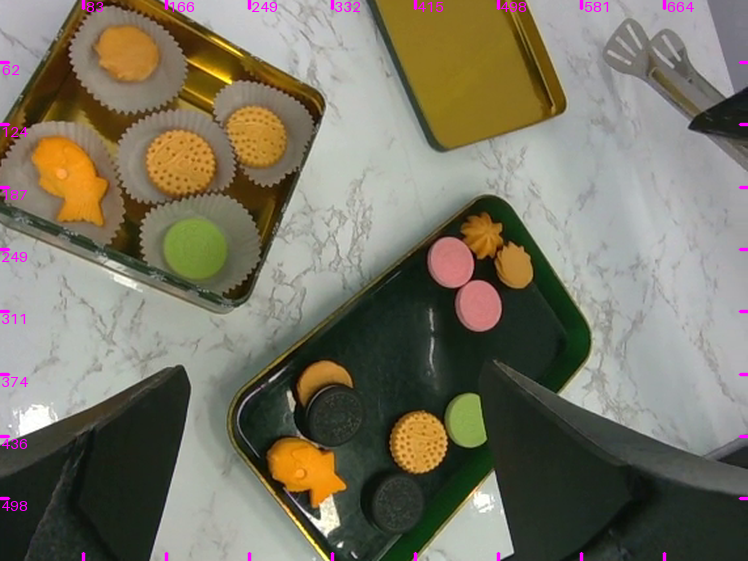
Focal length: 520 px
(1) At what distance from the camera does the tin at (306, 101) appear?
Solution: 38.1 cm
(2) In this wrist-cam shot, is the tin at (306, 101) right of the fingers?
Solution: no
